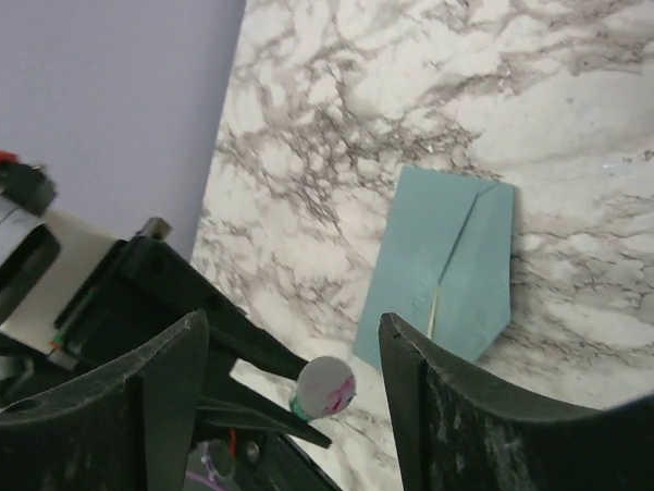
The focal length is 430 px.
How far ahead along the tool axis is the envelope from the TCP?

It's 19.5 centimeters.

Tell me which way, left or right, the TCP should go for the envelope.

Right, that's it.

